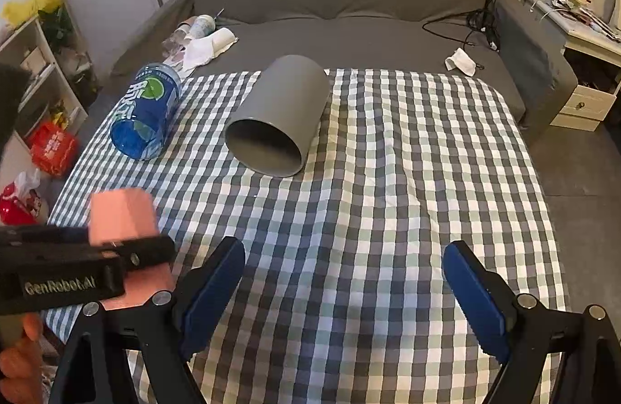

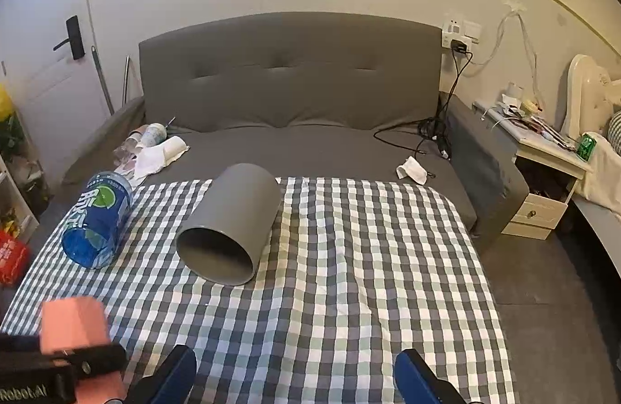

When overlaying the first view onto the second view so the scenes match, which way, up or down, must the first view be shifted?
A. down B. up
A
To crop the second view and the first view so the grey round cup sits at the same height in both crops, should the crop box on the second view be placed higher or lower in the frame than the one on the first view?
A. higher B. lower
B
